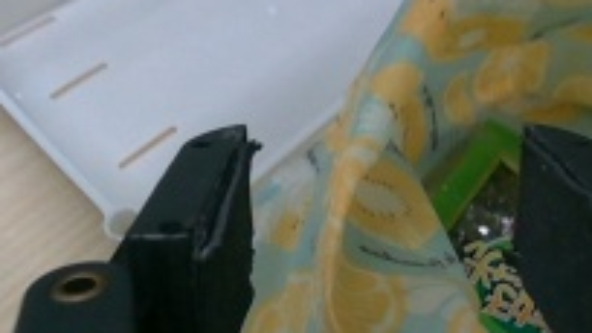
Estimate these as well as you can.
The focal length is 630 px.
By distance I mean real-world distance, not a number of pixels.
Give an estimate of the distance between the spot at (x=158, y=166) and the spot at (x=280, y=15).
Answer: 12.4 cm
Give an estimate of the distance between the spot at (x=27, y=108) and the spot at (x=108, y=166).
Answer: 6.1 cm
Give an estimate of the distance between the spot at (x=114, y=114) and the spot at (x=198, y=70).
Answer: 5.1 cm
Estimate how far from the lens the spot at (x=158, y=166) is.
Answer: 31.6 cm
Where along the depth axis is the spot at (x=280, y=15), counting from the camera?
Answer: 37.8 cm
Where along the depth axis is the spot at (x=108, y=166), counting from the camera?
Answer: 31.6 cm
